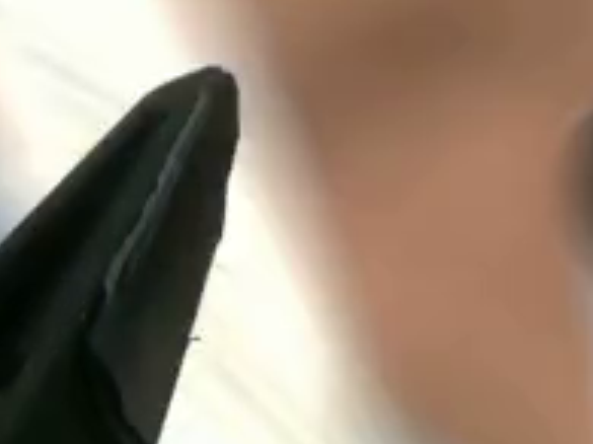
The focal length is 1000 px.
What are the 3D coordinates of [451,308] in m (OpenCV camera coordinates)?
(0.095, 0.054, 0.612)

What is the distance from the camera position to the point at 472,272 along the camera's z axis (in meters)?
0.623

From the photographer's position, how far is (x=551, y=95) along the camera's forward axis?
0.697 metres

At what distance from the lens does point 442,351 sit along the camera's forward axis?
595 mm

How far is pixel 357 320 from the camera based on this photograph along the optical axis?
63.3 centimetres

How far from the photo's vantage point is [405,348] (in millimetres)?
606

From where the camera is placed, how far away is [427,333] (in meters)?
0.608

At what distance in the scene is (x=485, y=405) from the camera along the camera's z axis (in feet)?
1.839

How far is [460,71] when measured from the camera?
0.750m

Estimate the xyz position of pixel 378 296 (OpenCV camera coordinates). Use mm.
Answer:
(53, 47, 640)

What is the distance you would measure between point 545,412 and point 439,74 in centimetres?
30.6

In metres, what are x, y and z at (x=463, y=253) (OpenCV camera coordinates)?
(0.107, 0.021, 0.634)

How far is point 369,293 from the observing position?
0.644m
